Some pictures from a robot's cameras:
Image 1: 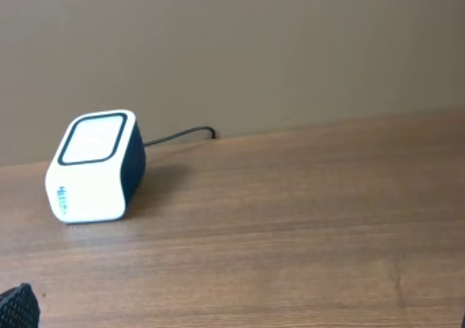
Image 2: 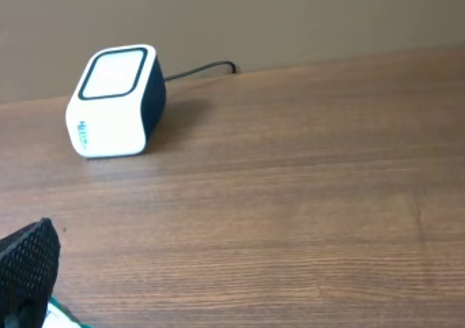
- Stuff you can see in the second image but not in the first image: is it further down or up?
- down
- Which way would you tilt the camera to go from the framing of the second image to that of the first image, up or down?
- up
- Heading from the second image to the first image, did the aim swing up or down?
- up
